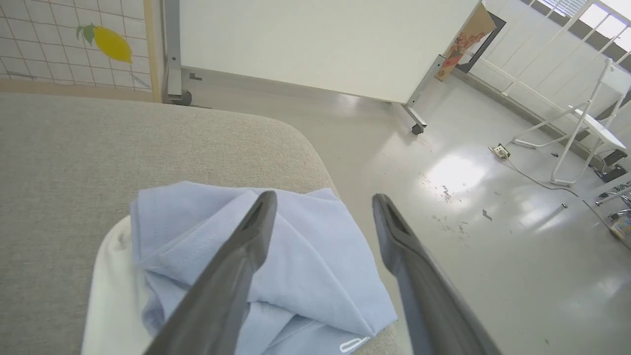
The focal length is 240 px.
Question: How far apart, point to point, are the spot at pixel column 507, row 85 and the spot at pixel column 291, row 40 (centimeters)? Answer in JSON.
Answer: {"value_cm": 237.0}

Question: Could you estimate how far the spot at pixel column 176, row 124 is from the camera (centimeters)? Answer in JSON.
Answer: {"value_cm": 32.5}

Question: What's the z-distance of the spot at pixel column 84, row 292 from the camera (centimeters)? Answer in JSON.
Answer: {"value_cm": 17.0}

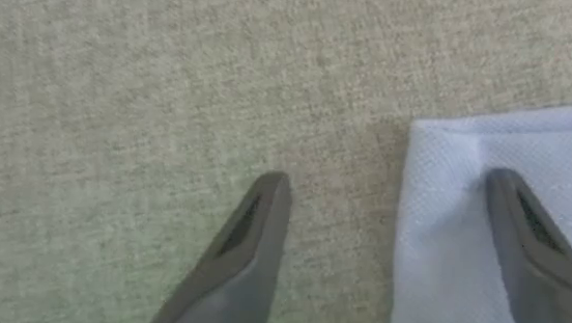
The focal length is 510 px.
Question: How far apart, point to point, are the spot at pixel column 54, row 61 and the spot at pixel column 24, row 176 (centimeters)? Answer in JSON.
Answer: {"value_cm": 2.6}

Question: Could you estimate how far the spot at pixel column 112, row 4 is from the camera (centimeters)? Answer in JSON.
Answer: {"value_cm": 12.1}

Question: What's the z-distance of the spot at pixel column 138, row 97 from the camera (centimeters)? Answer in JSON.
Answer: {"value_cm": 11.8}

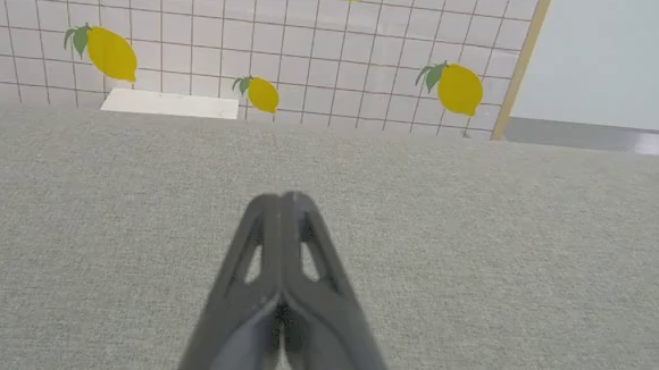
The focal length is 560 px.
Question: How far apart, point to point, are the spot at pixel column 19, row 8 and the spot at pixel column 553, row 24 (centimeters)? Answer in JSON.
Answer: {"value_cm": 96.3}

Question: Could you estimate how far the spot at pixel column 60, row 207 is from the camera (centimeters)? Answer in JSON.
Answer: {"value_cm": 30.2}

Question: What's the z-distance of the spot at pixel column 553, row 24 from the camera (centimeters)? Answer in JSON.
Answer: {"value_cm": 110.5}

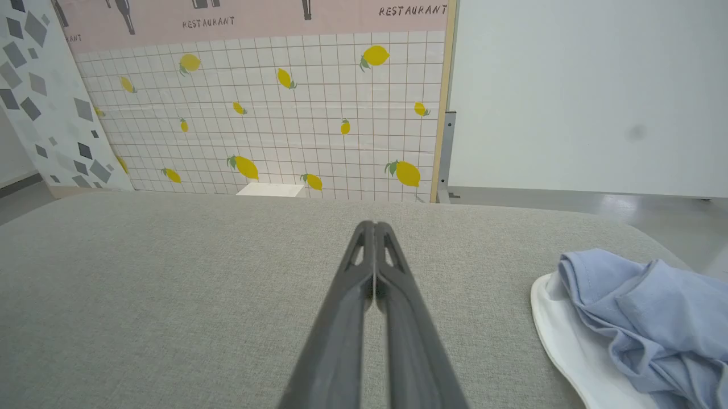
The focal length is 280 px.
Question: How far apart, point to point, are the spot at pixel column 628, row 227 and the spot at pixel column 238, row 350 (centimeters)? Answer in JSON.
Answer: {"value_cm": 52.5}

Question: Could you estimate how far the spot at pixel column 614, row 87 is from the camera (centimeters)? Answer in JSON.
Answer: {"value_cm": 85.7}

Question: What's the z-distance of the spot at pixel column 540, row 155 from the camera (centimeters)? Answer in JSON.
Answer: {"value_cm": 100.1}

